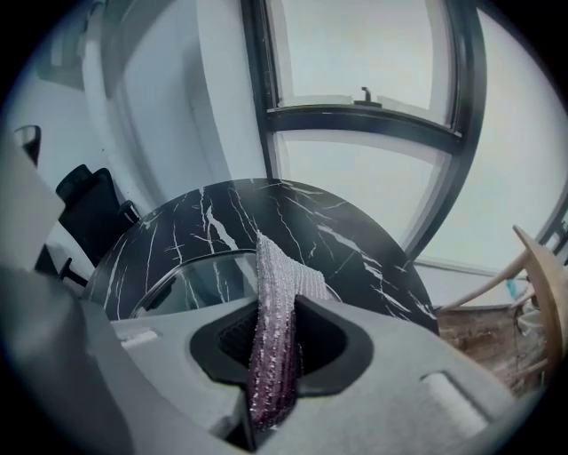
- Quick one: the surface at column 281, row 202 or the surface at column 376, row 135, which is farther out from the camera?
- The surface at column 376, row 135.
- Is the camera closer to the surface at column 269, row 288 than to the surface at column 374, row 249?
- Yep.
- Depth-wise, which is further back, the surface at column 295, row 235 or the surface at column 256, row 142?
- The surface at column 256, row 142.
